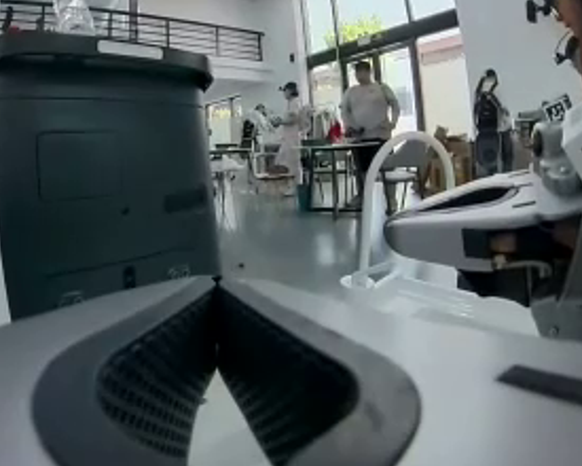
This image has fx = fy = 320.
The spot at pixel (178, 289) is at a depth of 101 millimeters.
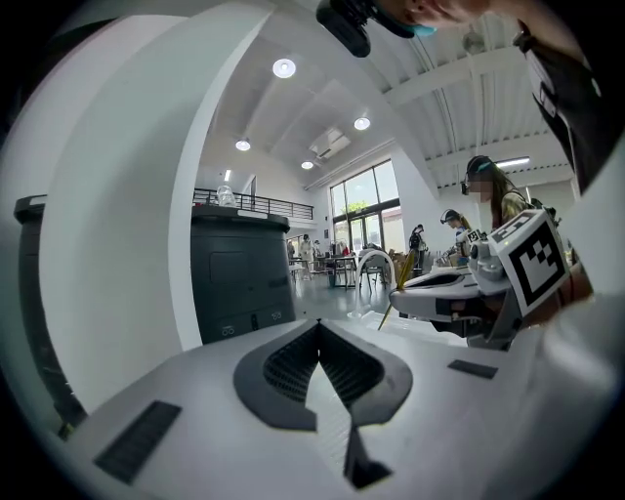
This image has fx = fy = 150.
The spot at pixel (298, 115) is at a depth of 3655 millimeters.
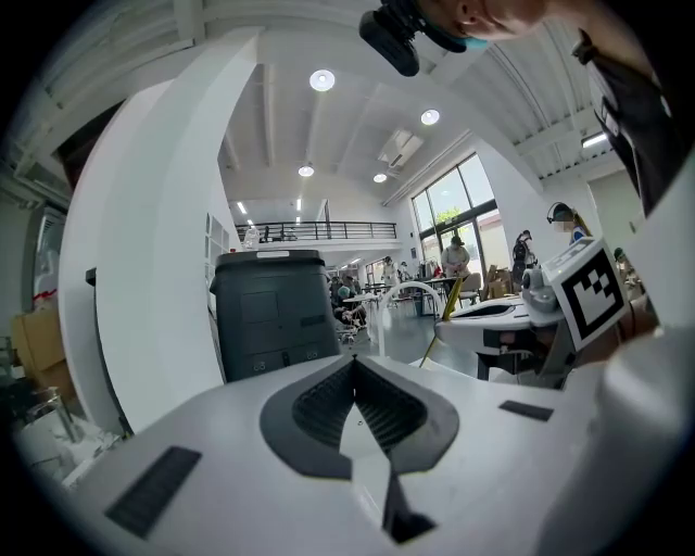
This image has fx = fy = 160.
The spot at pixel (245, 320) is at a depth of 592 millimeters.
